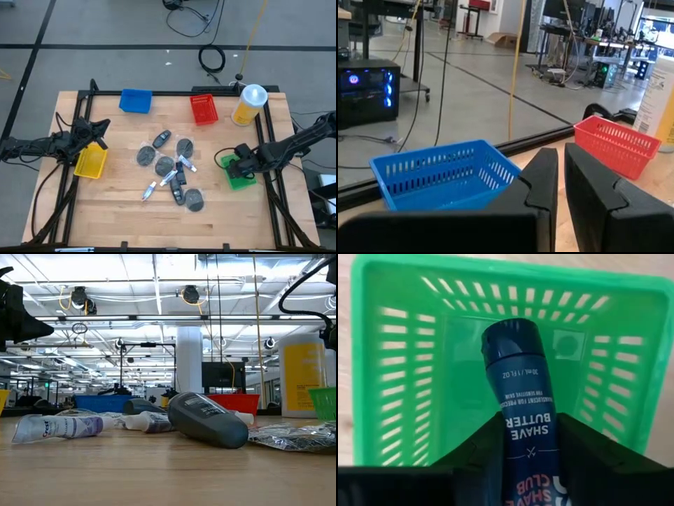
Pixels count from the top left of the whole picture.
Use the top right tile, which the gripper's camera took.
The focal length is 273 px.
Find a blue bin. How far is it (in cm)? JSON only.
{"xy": [444, 170], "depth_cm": 36.7}
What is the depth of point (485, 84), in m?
3.780
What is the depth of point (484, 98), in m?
3.259
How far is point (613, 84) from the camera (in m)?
5.006
